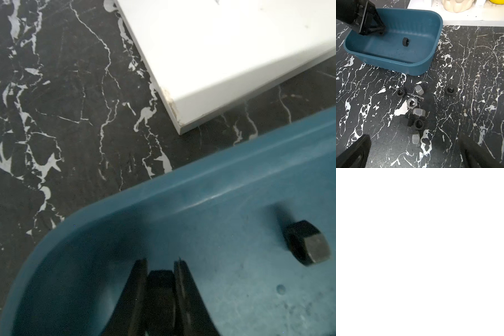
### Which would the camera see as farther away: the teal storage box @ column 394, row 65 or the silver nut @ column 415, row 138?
The teal storage box

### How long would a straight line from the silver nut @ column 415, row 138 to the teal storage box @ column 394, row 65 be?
Approximately 146 mm

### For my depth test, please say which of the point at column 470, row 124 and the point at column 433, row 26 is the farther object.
The point at column 433, row 26

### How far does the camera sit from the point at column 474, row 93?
Approximately 219 mm

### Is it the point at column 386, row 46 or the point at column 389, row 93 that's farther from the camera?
The point at column 386, row 46

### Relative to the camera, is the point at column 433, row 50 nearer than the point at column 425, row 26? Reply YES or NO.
YES

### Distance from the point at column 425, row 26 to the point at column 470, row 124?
Approximately 269 mm

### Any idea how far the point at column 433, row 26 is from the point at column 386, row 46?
Approximately 160 mm

